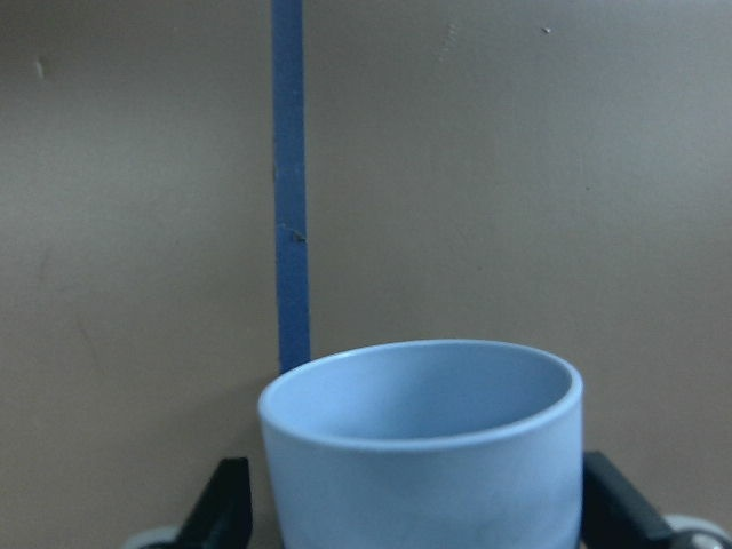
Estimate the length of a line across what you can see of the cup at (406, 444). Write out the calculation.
Actual size ≈ 8.6 cm
Edge pixels: (265, 444), (581, 444)
Size in the image = 581 − 265 = 316 px
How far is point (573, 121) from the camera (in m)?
0.193
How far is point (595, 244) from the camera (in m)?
0.193
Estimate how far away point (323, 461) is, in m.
0.121
